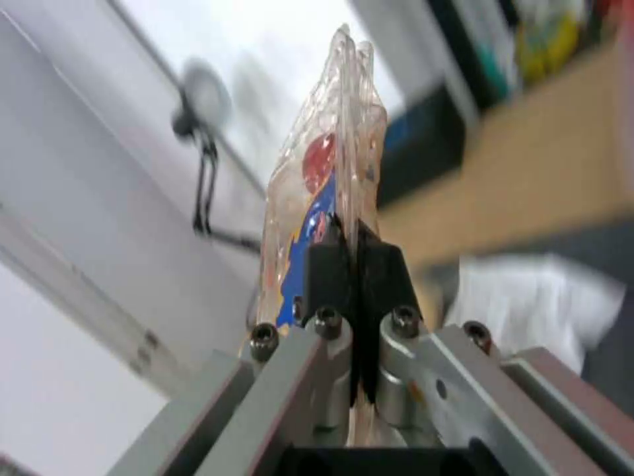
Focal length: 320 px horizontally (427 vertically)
Measured from the camera, pixel [123, 192] sits behind pixel [459, 303] by 76.7 centimetres.
The estimated depth of pixel [409, 383] from the camera is 8.7 centimetres.
For pixel [473, 203] versus pixel [305, 20], closer to the camera is pixel [473, 203].
The real-world distance between pixel [124, 141] and pixel [409, 383] is approximately 139.4 centimetres.
The segment joining pixel [613, 143] and pixel [305, 20] has a length of 54.8 centimetres.
